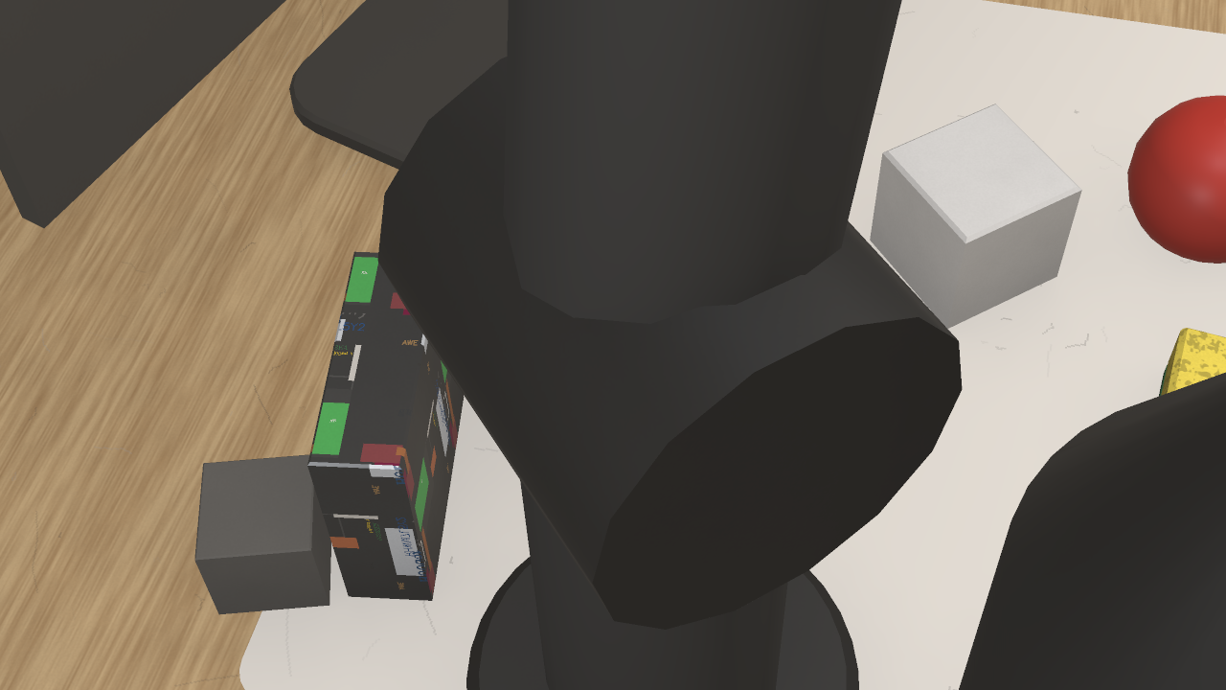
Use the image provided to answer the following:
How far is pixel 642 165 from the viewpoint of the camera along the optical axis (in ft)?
0.888

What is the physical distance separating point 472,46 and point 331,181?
0.273 feet

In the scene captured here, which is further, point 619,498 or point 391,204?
point 391,204

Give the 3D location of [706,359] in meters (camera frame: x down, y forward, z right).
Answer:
(0.003, 0.290, 0.016)

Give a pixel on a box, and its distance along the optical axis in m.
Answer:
[384, 443], 0.472 m

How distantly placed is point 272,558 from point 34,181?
0.138 metres

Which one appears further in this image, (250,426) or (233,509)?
(250,426)

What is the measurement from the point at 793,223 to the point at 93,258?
408 mm

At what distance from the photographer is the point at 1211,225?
571 mm

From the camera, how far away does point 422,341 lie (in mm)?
495

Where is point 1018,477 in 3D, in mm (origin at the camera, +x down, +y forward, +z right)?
(44, 551, 136)

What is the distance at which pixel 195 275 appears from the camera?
2.026ft

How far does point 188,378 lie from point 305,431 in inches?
2.00

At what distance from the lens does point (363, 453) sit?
18.51 inches

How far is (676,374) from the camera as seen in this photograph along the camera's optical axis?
291mm

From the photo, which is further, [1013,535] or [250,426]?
[250,426]

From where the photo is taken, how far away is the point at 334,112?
652mm

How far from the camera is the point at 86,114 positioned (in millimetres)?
437
